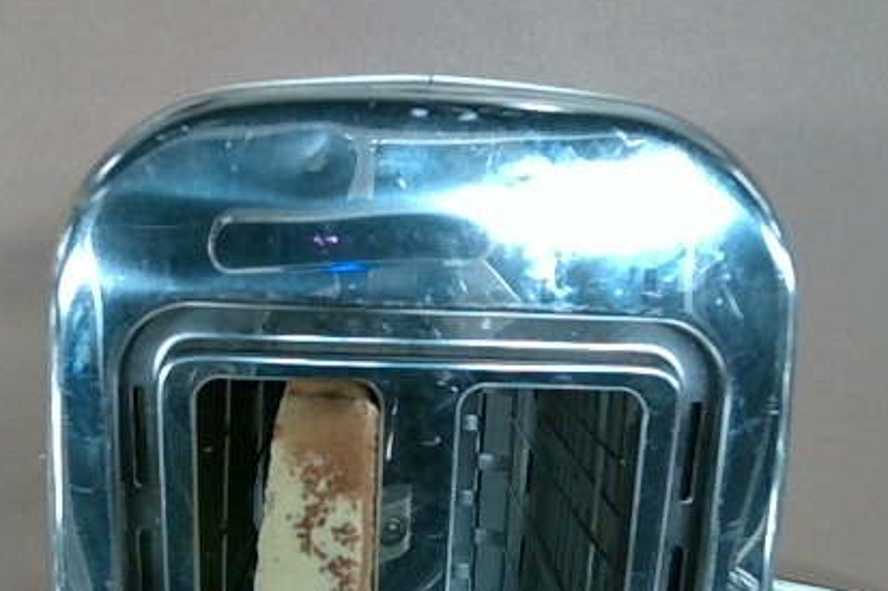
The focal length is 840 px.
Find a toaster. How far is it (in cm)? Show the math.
Pixel: (545, 271)
Edges: (51, 392), (781, 479)
Size in the image = sqrt((781 - 51)^2 + (479 - 392)^2) = 735 px
Physical size: about 14.7 cm
Depth = focal length * physical size / size in the image = 840 * 14.7 / 735 = 16.8 cm
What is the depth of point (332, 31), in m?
0.322
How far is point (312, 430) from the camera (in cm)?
14.9
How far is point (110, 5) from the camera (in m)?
0.320
